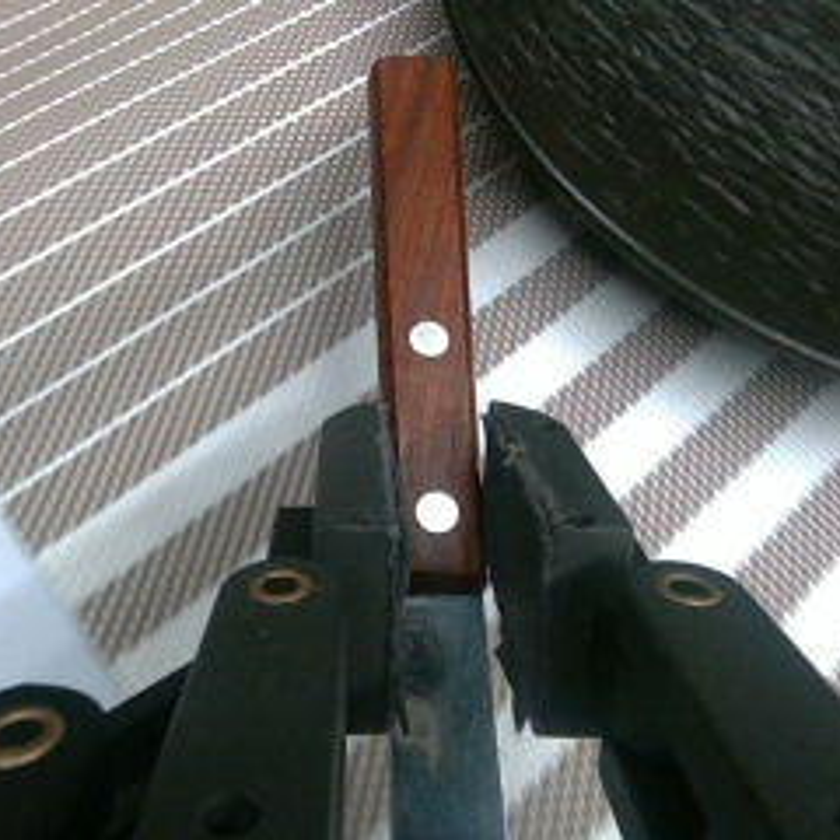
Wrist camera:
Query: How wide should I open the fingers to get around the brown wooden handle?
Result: 11mm
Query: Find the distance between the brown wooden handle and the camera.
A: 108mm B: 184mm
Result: A
